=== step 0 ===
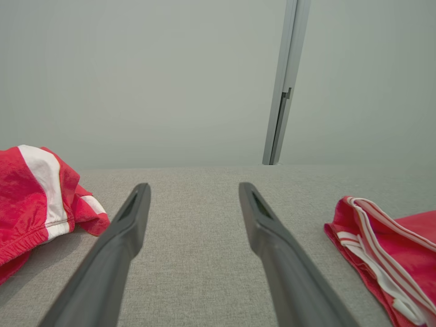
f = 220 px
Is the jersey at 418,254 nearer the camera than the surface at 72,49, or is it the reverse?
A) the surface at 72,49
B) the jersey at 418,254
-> B
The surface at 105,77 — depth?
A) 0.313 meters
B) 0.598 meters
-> B
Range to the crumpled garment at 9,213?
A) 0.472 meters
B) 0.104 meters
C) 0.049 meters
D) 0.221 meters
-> D
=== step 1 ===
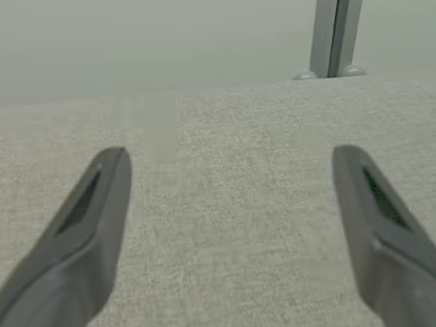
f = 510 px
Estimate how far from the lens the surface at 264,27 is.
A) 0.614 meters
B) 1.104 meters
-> A
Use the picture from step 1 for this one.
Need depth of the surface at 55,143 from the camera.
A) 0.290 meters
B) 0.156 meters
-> A
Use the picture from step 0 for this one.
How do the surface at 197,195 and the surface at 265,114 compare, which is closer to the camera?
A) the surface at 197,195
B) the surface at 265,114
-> A
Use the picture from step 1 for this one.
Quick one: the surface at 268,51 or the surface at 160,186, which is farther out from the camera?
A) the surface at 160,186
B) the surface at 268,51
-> B
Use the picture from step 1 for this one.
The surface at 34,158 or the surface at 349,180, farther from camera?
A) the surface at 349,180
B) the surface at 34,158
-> B
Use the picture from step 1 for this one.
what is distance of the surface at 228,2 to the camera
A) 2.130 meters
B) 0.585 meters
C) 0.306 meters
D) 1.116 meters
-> B
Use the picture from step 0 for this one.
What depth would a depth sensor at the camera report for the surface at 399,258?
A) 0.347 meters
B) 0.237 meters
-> B
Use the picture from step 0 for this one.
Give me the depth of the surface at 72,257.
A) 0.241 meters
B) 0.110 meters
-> A
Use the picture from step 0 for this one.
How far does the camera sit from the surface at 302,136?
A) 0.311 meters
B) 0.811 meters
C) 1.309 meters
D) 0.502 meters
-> B
